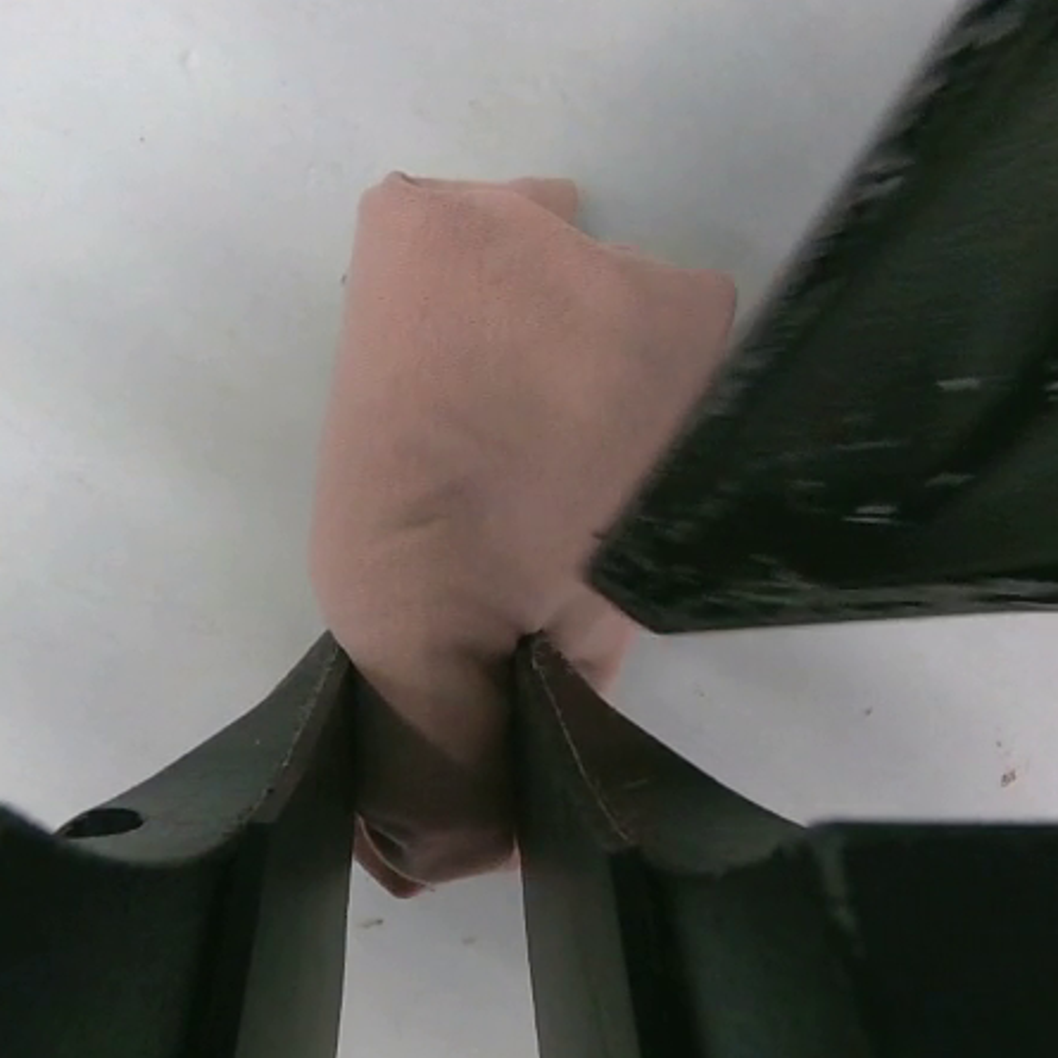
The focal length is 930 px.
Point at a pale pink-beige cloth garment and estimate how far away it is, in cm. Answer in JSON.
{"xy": [521, 362], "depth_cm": 11.7}
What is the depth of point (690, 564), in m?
0.10
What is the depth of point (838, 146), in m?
0.15
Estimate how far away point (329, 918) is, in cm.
9.8
